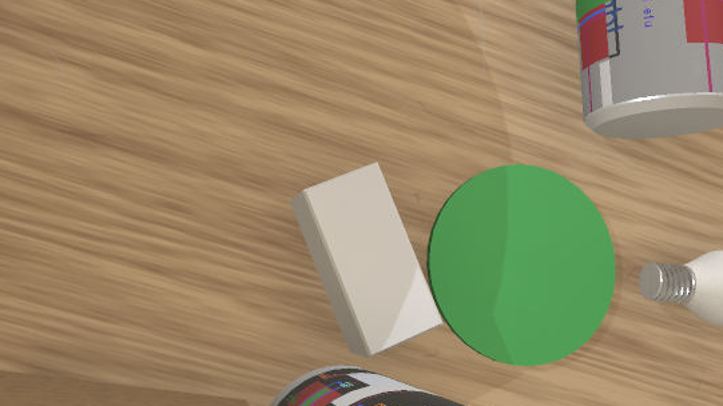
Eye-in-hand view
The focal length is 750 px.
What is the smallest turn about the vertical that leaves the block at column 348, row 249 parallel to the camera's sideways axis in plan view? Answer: approx. 67°
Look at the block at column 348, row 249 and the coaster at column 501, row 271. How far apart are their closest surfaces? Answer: approx. 1 cm
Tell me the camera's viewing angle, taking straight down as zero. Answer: approx. 15°
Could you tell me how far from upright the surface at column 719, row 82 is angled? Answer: approx. 86°
